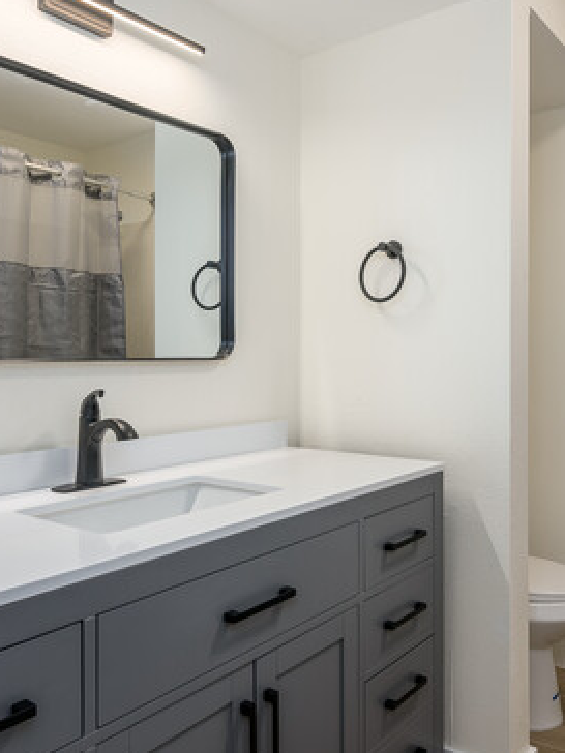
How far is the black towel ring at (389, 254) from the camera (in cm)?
204.9
